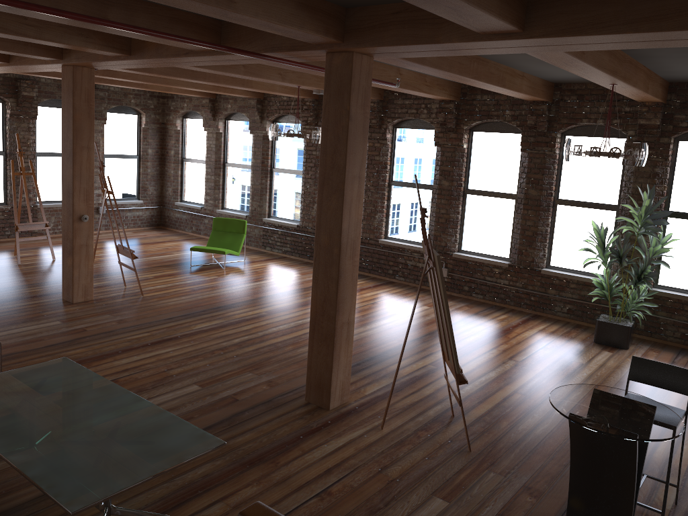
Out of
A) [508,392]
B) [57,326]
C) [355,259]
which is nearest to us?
[355,259]

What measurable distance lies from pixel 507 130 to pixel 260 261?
5165 millimetres

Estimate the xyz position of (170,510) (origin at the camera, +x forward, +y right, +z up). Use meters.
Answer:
(3.73, -1.08, -1.76)

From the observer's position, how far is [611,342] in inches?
299

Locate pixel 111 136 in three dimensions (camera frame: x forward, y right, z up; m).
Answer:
(13.38, -5.23, 2.12)

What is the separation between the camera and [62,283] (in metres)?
8.03

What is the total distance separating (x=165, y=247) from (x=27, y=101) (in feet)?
12.6

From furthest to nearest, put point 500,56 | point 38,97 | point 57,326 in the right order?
point 38,97, point 57,326, point 500,56

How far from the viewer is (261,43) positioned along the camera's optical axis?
17.2ft

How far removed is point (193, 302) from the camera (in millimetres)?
8326

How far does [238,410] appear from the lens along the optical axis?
514 centimetres

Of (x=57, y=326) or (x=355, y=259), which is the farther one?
(x=57, y=326)

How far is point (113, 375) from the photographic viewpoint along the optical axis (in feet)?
18.7

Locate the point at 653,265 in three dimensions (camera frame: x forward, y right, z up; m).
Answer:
(7.98, 4.15, -0.46)

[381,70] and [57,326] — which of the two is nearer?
[57,326]

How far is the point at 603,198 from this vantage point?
27.7ft

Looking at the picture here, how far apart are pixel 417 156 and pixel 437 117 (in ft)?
2.71

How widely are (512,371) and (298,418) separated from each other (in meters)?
2.66

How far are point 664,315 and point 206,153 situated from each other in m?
9.57

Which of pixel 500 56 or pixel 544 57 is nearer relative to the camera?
pixel 544 57

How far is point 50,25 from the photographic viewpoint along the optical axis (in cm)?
575

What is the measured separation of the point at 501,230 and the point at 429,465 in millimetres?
5519

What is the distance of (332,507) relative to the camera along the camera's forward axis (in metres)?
3.87
